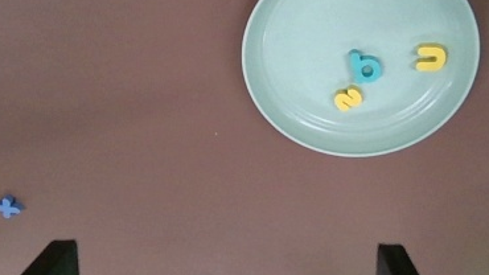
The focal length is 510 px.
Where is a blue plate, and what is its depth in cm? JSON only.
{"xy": [376, 1], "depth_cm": 42.8}
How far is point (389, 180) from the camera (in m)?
0.52
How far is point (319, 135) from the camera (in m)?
0.49
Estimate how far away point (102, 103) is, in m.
0.51
